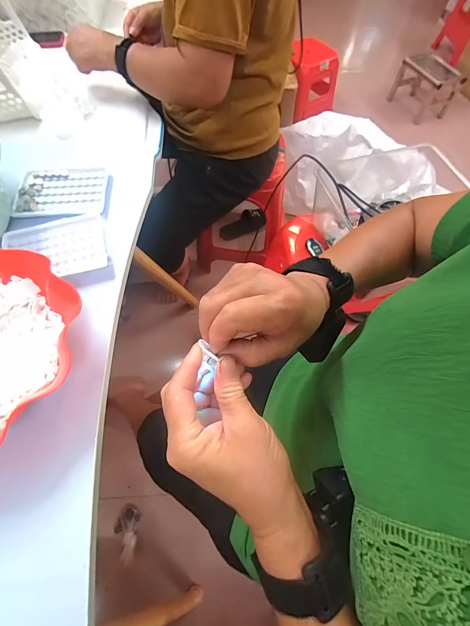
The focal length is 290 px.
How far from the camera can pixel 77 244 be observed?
1.311 feet

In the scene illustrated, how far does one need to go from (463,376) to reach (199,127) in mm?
707

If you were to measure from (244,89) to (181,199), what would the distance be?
262mm

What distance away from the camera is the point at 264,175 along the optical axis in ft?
2.630

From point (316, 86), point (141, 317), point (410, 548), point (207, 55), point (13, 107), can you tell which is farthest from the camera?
point (316, 86)

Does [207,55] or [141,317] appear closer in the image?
[207,55]

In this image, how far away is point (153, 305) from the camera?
1138 millimetres

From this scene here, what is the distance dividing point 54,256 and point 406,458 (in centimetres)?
43.4

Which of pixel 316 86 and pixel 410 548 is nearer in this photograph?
pixel 410 548

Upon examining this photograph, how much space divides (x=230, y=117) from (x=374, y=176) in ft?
2.605

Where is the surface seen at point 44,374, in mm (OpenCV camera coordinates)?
(-200, 65, 311)

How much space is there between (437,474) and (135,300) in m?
1.082

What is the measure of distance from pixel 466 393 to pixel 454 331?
4.0 cm

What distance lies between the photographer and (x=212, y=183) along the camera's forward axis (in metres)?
0.721

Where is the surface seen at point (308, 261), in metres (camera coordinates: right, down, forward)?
(0.072, -0.051, 0.287)

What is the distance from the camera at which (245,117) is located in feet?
2.188

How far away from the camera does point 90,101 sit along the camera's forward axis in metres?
0.646

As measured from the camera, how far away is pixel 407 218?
0.324 metres

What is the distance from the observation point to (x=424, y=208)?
32.4 cm

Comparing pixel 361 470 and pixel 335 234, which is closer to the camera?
pixel 361 470

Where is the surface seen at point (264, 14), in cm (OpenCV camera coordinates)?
(5.5, -55.0, 54.3)

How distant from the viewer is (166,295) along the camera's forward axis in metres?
1.157

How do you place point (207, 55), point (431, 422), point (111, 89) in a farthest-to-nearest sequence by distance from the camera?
point (111, 89) → point (207, 55) → point (431, 422)
